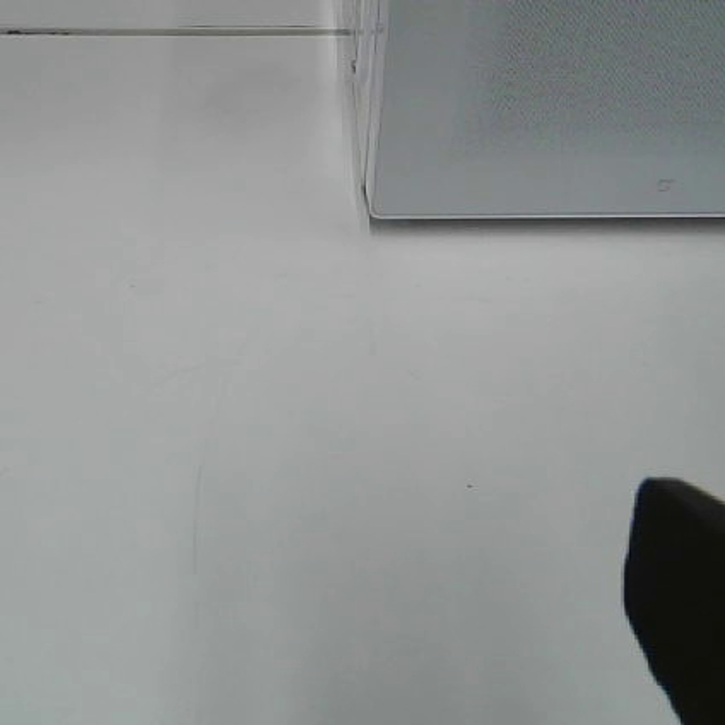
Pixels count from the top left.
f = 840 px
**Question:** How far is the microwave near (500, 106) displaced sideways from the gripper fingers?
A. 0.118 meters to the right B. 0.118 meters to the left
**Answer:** A

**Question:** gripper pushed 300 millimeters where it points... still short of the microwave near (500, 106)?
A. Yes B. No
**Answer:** A

